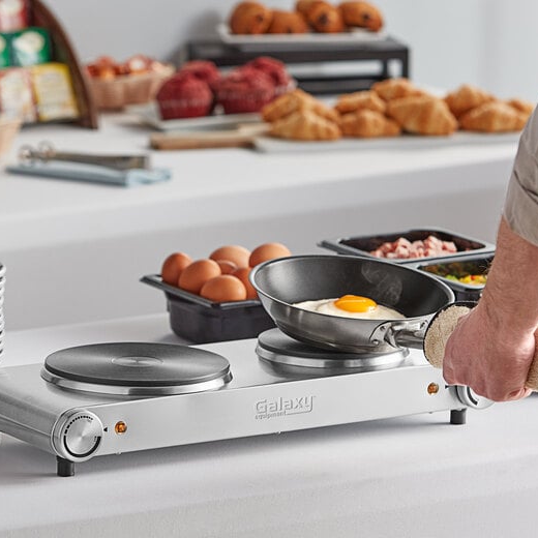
how far is it the electric double burner hot plate located at (196, 395) to the white plate located at (382, 142)
In feet, please.
That's roughly 5 ft.
What depth would a depth sensor at the camera report for the electric double burner hot plate located at (196, 395) (feet)?
Close to 6 ft.
Out of the white plate located at (382, 142) and the frying pan, which is closer in?
The frying pan is the nearer one.
